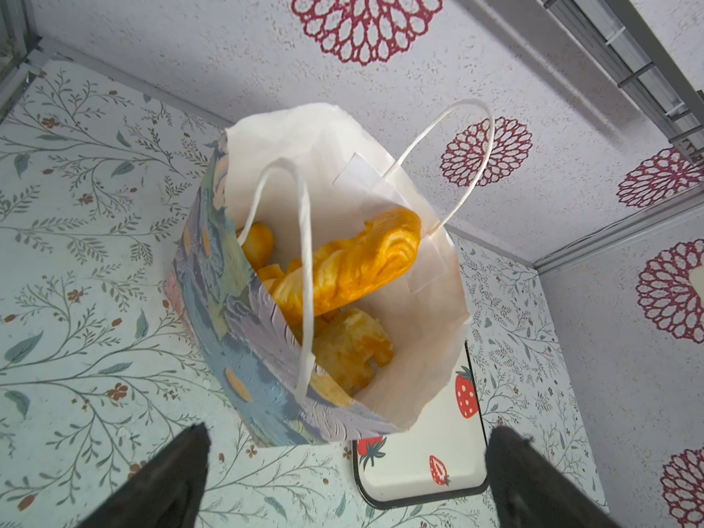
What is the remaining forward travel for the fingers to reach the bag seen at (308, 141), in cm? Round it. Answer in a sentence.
Along the gripper's pointing direction, the bag seen at (308, 141) lies ahead of the fingertips by 24 cm.
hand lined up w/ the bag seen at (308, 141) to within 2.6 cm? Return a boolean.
False
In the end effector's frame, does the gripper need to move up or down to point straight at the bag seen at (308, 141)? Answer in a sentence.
For pointing at the bag seen at (308, 141), the required vertical shift in the end effector's frame is up.
